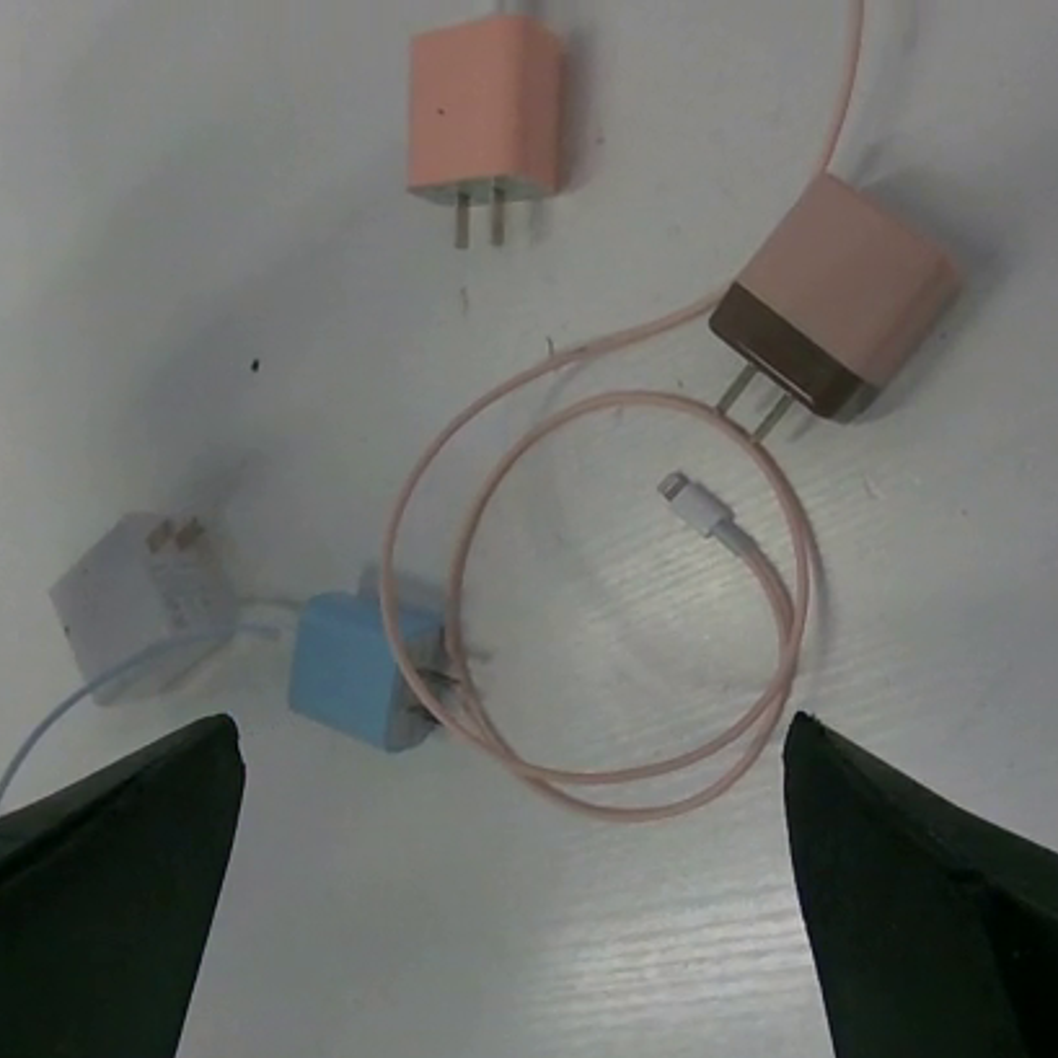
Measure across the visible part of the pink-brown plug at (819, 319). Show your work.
True size ≈ 4.4 cm
Edges: (748, 263), (893, 376)
Size in pixels = sqrt((893 - 748)^2 + (376 - 263)^2) = 184 px
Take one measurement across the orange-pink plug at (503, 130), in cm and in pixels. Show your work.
True size ≈ 4.6 cm
Edges: (407, 130), (567, 130)
Size in pixels = 567 - 407 = 160 px
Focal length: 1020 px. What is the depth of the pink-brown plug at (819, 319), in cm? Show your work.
Distance = focal length * true size / size in pixels = 1020 * 4.4 / 184 = 24.4 cm
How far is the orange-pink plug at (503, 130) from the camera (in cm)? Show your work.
Distance = focal length * true size / size in pixels = 1020 * 4.6 / 160 = 29.3 cm
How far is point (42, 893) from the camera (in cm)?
9.2
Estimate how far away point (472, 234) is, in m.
0.315
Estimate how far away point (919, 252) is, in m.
0.227
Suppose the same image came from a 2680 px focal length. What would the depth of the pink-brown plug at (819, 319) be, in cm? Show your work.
Distance = focal length * true size / size in pixels = 2680 * 4.4 / 184 = 64.1 cm
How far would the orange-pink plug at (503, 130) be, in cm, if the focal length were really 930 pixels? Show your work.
Distance = focal length * true size / size in pixels = 930 * 4.6 / 160 = 26.7 cm
